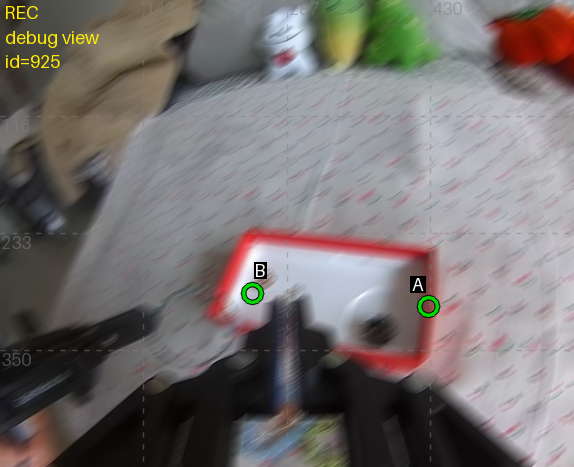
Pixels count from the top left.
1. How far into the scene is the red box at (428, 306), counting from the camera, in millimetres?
176 millimeters
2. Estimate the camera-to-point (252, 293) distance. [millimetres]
241 millimeters
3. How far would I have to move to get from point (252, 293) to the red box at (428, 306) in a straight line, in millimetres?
152 millimeters
